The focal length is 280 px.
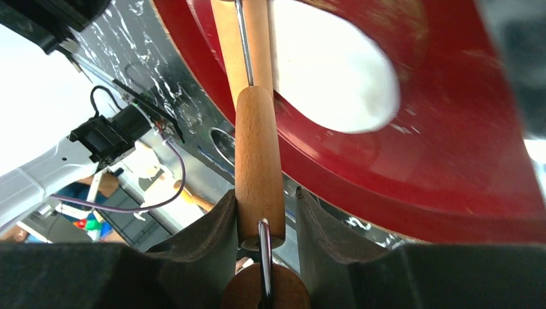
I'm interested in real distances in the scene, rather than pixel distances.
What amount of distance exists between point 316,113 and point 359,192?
0.08m

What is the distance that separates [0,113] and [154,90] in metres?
0.47

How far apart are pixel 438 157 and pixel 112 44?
1.483 feet

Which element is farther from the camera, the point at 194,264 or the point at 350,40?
the point at 350,40

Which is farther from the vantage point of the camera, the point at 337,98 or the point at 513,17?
the point at 337,98

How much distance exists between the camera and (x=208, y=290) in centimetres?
7.4

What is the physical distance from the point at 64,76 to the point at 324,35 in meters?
0.79

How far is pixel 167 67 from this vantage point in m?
0.34

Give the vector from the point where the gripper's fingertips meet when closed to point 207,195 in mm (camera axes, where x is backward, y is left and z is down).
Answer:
(-671, 187, 94)

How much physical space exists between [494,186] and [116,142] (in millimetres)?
524

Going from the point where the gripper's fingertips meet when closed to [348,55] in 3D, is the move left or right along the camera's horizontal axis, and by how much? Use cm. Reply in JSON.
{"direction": "right", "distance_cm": 4.9}

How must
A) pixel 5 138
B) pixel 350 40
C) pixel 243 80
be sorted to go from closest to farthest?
1. pixel 350 40
2. pixel 243 80
3. pixel 5 138

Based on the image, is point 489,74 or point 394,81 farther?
point 394,81

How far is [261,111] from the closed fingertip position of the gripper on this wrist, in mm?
43

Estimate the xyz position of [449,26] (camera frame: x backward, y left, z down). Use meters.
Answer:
(-0.113, -0.072, -0.054)

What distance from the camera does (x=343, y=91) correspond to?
17.5 cm

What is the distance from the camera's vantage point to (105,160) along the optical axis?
0.48 m

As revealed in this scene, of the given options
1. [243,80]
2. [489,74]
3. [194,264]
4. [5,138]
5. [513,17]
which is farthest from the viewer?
[5,138]

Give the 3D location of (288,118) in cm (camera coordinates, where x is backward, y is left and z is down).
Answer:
(-24.3, -1.3, -3.4)

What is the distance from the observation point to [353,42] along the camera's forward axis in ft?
0.48

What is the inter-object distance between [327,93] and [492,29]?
95 millimetres

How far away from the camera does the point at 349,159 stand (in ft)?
0.75

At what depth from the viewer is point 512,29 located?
0.10m

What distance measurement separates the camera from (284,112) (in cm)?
24.0

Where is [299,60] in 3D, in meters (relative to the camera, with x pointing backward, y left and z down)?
(-0.181, -0.017, -0.063)

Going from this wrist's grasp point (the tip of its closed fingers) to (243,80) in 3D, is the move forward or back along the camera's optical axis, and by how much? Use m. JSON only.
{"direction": "forward", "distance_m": 0.030}

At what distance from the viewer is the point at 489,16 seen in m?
0.10
